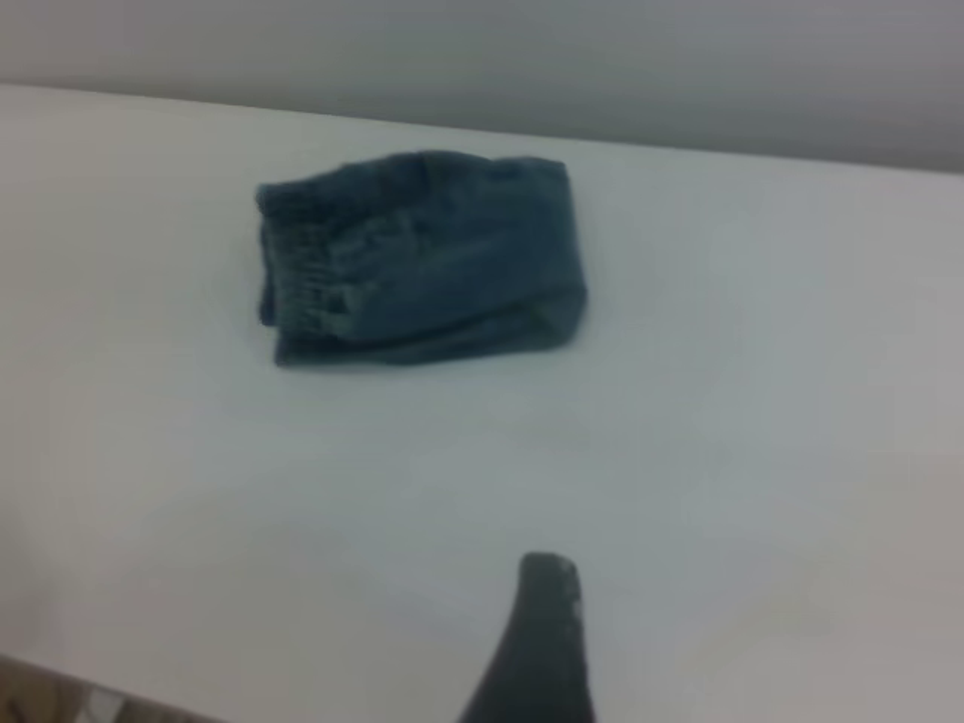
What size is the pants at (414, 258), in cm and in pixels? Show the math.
True span ≈ 25.9 cm
Edge pixels: (264, 275), (577, 240)
Span in pixels = sqrt((577 - 264)^2 + (275 - 240)^2) = 315 px
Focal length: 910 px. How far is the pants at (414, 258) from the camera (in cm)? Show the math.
Distance = focal length * true span / span in pixels = 910 * 25.9 / 315 = 74.8 cm
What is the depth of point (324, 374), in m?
0.714
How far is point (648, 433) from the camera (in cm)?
64.4
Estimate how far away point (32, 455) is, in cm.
71.2
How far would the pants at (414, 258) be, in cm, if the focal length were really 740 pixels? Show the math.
Distance = focal length * true span / span in pixels = 740 * 25.9 / 315 = 60.8 cm
